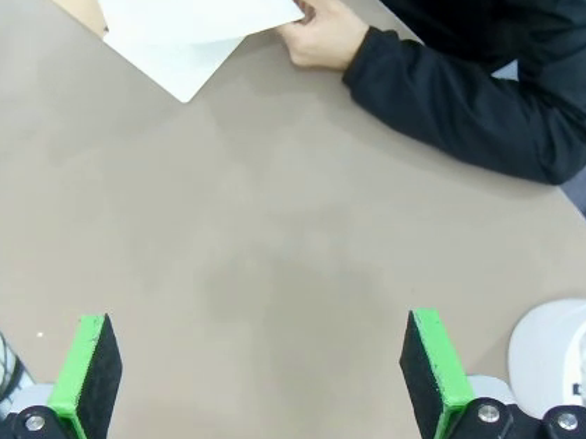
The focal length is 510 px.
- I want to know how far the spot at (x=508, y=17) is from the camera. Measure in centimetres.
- 49.5 centimetres
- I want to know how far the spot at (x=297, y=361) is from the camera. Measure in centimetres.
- 51.7 centimetres
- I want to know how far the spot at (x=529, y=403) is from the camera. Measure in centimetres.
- 46.6 centimetres
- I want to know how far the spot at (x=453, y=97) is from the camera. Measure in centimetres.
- 48.0 centimetres
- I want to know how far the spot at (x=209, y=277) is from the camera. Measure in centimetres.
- 52.9 centimetres
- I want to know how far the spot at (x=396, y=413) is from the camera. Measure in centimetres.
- 50.8 centimetres
